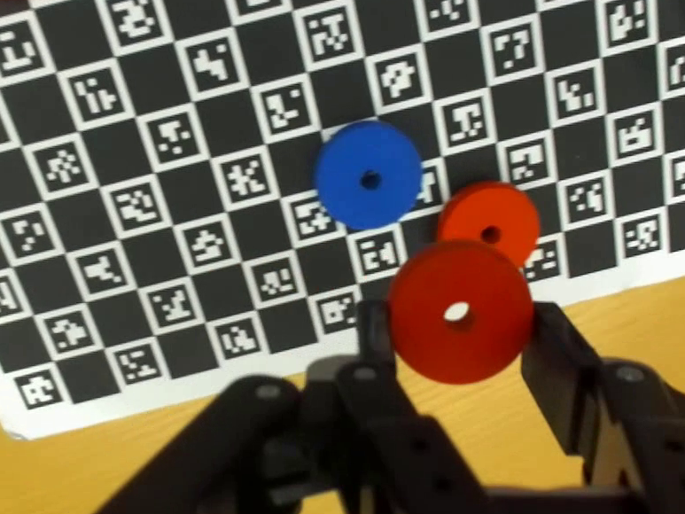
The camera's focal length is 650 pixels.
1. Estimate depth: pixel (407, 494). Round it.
Close to 9 cm.
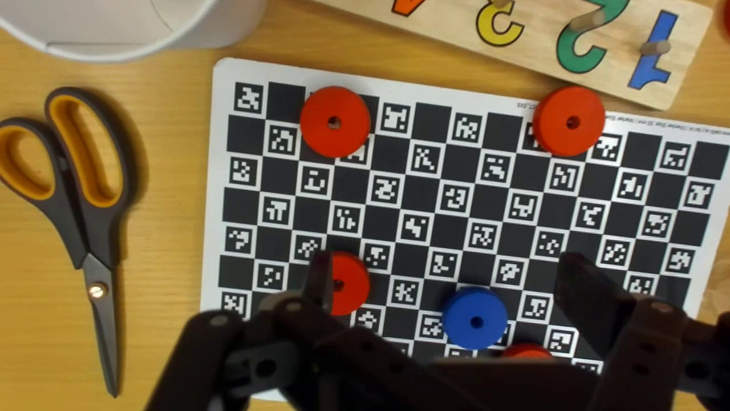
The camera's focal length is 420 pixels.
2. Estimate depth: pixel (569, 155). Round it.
Close to 23 cm.
